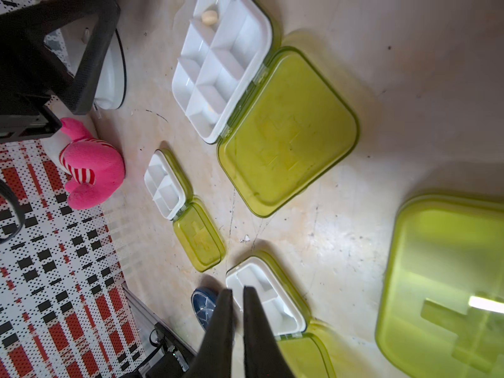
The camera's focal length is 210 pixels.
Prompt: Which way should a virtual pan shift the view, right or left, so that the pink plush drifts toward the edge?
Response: Right

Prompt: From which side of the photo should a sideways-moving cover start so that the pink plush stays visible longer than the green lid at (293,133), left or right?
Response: Right

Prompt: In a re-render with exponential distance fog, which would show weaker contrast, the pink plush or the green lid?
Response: The pink plush

